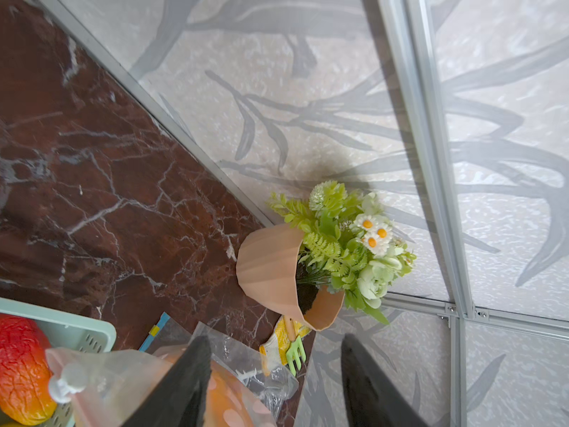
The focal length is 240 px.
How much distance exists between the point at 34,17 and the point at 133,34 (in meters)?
0.110

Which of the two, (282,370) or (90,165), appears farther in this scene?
(282,370)

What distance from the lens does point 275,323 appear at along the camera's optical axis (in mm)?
628

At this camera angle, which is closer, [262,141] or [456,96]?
[456,96]

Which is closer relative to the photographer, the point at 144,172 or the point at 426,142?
the point at 426,142

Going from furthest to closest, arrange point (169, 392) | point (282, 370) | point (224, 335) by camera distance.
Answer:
point (282, 370) → point (224, 335) → point (169, 392)

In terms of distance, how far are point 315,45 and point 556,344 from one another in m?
0.776

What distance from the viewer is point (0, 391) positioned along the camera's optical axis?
23.2 cm

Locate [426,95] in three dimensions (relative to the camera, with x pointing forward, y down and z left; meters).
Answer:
(0.243, -0.109, -0.141)

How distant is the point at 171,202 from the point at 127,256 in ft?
0.358

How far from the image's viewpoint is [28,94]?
0.927ft

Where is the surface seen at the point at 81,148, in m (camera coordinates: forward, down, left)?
(0.323, -0.085, 0.285)

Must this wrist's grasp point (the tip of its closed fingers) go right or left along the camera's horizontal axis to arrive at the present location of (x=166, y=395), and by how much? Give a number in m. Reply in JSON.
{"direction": "left", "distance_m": 0.029}

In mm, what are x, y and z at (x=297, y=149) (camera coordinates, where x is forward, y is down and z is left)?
(416, -103, -21)

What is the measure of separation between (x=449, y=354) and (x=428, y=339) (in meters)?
0.053

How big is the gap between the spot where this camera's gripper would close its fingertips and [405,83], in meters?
0.250

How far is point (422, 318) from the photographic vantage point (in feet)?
2.338

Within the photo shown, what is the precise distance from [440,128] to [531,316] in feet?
1.954

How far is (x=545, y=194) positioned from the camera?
0.331m

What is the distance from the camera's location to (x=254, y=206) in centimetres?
58.0

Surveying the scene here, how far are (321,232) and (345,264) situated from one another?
2.12 inches

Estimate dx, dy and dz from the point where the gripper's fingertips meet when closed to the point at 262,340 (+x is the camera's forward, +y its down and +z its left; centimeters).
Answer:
(49.5, 24.4, 5.1)

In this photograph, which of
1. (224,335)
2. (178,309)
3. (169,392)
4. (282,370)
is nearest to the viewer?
(169,392)

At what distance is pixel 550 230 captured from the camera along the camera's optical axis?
14.83 inches

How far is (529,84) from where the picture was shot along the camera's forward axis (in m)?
0.243

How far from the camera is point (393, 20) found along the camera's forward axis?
0.202 m

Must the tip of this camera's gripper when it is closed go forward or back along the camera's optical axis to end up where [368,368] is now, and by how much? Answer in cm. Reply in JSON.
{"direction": "back", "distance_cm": 2.0}
